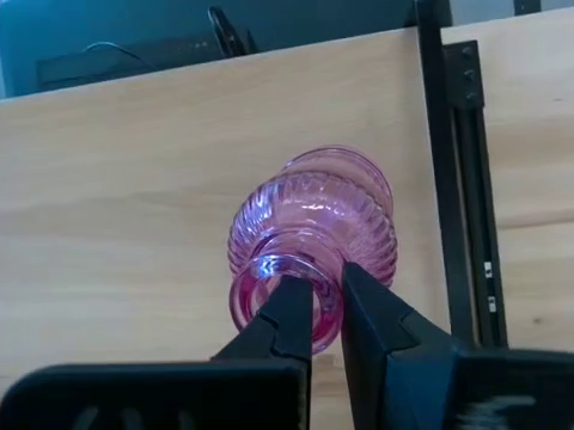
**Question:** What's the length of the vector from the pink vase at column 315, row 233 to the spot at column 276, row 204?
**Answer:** I'd say 1.8cm.

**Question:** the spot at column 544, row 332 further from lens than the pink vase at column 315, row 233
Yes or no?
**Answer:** Yes

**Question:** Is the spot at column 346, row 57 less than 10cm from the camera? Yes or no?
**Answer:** No

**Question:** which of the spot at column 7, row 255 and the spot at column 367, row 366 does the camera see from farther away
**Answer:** The spot at column 7, row 255 is the more distant one.

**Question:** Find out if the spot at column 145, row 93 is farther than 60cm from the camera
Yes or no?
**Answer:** No

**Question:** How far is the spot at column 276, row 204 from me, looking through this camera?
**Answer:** Maybe 12.5cm.

